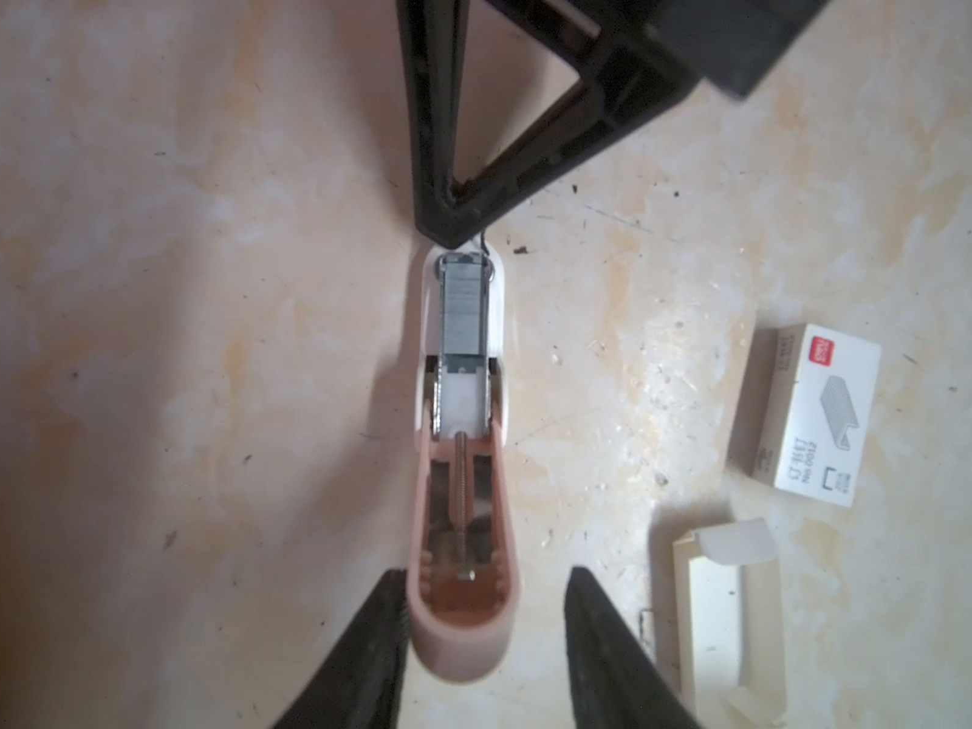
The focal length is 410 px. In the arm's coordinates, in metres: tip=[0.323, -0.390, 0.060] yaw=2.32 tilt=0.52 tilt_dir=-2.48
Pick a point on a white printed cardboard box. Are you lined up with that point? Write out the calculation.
White printed cardboard box: at (804, 417)
Going straight down, the gripper lands at: (482, 598)
Offset right in the image ≈ 0.111 m
Offset up in the image ≈ 0.034 m
Image right, in the arm's axes = (cos(yaw), sin(yaw)) = (cos(2.32), sin(2.32)) = (-0.681, 0.732)
Image up, in the arm's axes = (-sin(yaw), cos(yaw)) = (-0.732, -0.681)
Move = offset right × image right + offset up × image up = 0.111 × (-0.681, 0.732) + 0.034 × (-0.732, -0.681) = (-0.100, 0.058) m
Target = tip + move = (0.323, -0.390) + (-0.100, 0.058) = (0.223, -0.332) m
Distance to move = √((-0.100)² + 0.058²) = 0.116 m
Lined up (within 0.02 m)? 0.116 ≥ 0.02, so no
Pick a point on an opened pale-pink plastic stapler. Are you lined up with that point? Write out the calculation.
Opened pale-pink plastic stapler: at (463, 479)
Going straight down, the gripper lands at: (482, 598)
Offset right in the image ≈ -0.004 m
Offset up in the image ≈ 0.022 m
Image right, in the arm's axes = (cos(yaw), sin(yaw)) = (cos(2.32), sin(2.32)) = (-0.681, 0.732)
Image up, in the arm's axes = (-sin(yaw), cos(yaw)) = (-0.732, -0.681)
Move = offset right × image right + offset up × image up = -0.004 × (-0.681, 0.732) + 0.022 × (-0.732, -0.681) = (-0.013, -0.018) m
Target = tip + move = (0.323, -0.390) + (-0.013, -0.018) = (0.310, -0.408) m
Distance to move = √((-0.013)² + (-0.018)²) = 0.022 m
Lined up (within 0.02 m)? 0.022 ≥ 0.02, so no
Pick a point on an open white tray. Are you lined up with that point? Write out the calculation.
Open white tray: at (721, 604)
Going straight down, the gripper lands at: (482, 598)
Offset right in the image ≈ 0.090 m
Offset up in the image ≈ -0.031 m
Image right, in the arm's axes = (cos(yaw), sin(yaw)) = (cos(2.32), sin(2.32)) = (-0.681, 0.732)
Image up, in the arm's axes = (-sin(yaw), cos(yaw)) = (-0.732, -0.681)
Move = offset right × image right + offset up × image up = 0.090 × (-0.681, 0.732) + (-0.031) × (-0.732, -0.681) = (-0.039, 0.087) m
Target = tip + move = (0.323, -0.390) + (-0.039, 0.087) = (0.284, -0.303) m
Distance to move = √((-0.039)² + 0.087²) = 0.095 m
Lined up (within 0.02 m)? 0.095 ≥ 0.02, so no
